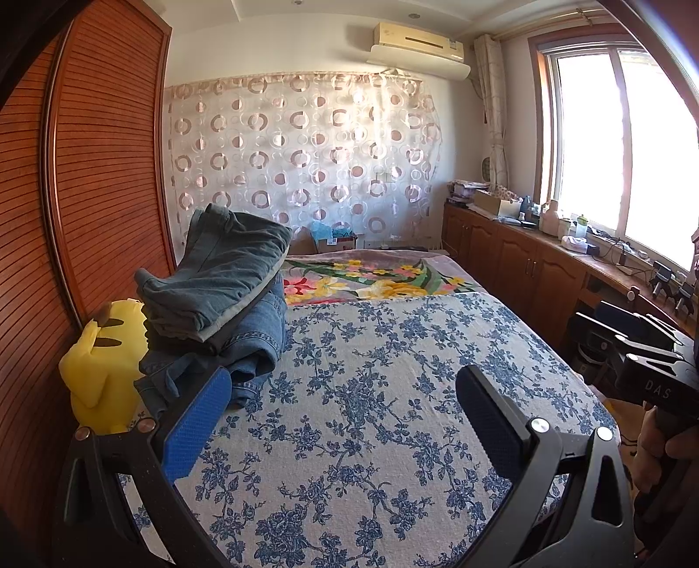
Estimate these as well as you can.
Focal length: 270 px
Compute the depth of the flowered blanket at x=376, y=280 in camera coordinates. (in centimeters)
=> around 129.9 cm
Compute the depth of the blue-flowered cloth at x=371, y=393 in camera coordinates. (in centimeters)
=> around 33.5 cm
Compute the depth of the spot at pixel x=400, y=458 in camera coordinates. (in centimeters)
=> around 24.6 cm
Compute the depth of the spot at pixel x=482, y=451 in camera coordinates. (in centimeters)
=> around 24.0 cm
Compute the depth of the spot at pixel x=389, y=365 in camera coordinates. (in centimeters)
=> around 38.1 cm
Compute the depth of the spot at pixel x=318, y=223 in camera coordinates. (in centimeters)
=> around 216.5 cm
